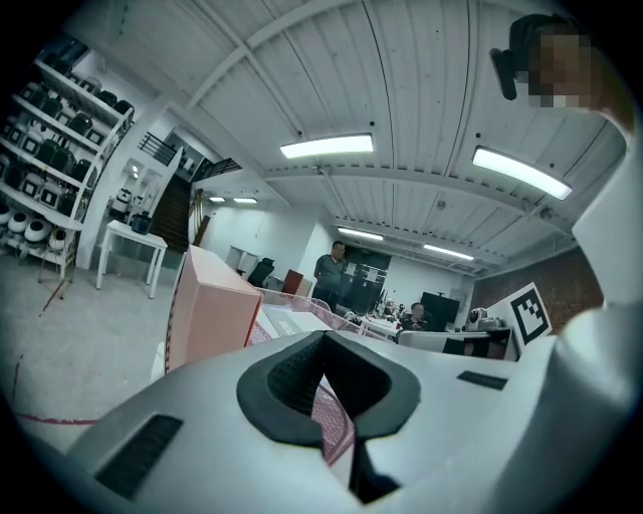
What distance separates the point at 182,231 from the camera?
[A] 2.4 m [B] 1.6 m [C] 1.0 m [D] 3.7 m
D
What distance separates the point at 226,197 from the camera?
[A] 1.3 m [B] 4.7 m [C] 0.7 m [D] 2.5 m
B
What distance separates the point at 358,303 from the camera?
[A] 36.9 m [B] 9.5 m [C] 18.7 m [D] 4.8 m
D
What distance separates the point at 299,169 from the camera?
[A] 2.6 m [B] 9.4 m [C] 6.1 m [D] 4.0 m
A
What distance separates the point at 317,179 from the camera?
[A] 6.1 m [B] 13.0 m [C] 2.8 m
C
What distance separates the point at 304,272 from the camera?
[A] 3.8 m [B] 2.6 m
A
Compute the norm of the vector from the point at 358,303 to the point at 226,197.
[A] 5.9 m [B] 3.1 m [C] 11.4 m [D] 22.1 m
A
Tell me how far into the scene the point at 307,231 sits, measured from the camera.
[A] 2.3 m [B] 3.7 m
B
